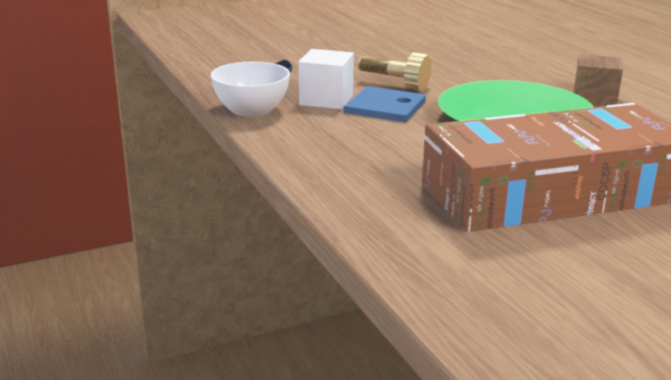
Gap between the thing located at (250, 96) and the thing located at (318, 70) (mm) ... 14 mm
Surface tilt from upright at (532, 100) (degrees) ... 65 deg
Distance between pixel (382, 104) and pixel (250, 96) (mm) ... 159 mm
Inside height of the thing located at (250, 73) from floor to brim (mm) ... 40 mm
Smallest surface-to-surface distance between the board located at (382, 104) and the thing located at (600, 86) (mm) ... 180 mm
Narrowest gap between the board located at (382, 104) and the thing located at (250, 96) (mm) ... 70 mm
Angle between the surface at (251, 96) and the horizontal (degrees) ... 76 deg
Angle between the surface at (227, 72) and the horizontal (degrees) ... 81 deg
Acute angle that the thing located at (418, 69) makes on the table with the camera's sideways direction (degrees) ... 27 deg
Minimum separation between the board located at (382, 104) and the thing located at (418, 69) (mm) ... 14 mm
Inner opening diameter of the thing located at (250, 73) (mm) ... 88 mm
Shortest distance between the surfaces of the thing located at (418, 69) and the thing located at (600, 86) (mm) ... 179 mm
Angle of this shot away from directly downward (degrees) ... 64 deg
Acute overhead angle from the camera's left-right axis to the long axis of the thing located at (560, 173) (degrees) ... 17 deg
